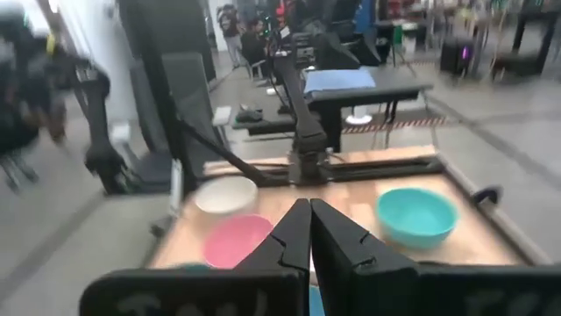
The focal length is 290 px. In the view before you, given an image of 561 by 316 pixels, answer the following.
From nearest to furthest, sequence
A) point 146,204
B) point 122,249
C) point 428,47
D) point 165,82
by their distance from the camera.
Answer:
point 165,82, point 122,249, point 146,204, point 428,47

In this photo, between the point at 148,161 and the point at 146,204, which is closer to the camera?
the point at 148,161

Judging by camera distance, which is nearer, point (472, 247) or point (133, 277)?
point (133, 277)

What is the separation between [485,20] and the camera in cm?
438.6

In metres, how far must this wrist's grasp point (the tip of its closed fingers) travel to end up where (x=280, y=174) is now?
0.759

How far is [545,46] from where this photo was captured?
394.7cm

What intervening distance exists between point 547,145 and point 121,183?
3.400 meters

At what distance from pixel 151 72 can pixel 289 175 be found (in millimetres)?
449

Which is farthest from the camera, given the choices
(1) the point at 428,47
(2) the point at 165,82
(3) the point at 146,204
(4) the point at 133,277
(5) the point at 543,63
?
(1) the point at 428,47

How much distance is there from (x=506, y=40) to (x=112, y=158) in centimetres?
551.6

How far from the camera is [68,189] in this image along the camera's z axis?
2.729 m

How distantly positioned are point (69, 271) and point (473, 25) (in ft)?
19.486

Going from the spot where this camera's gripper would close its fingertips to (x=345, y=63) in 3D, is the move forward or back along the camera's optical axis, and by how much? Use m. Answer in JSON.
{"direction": "forward", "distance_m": 0.338}

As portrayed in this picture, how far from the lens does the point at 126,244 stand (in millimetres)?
1951

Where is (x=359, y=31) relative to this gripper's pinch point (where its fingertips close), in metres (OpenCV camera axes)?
(0.123, -0.236, 0.371)

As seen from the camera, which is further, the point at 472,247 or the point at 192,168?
the point at 192,168

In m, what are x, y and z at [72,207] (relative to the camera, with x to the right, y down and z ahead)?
(-1.813, 0.415, 2.444)

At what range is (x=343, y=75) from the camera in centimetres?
128.9

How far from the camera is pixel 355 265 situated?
59 mm

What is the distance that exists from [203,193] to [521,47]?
17.767 ft

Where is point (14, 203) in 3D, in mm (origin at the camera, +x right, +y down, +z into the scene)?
(-2462, 401, 2601)

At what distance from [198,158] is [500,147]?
2.898 metres

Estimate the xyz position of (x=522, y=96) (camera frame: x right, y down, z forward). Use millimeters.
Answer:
(3161, -820, 3684)

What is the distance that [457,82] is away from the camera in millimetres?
4533

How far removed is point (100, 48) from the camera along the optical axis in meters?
3.732

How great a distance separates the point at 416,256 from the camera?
1.821 ft

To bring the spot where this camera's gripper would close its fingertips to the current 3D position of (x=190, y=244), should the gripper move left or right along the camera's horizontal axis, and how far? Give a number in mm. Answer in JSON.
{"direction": "left", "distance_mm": 220}
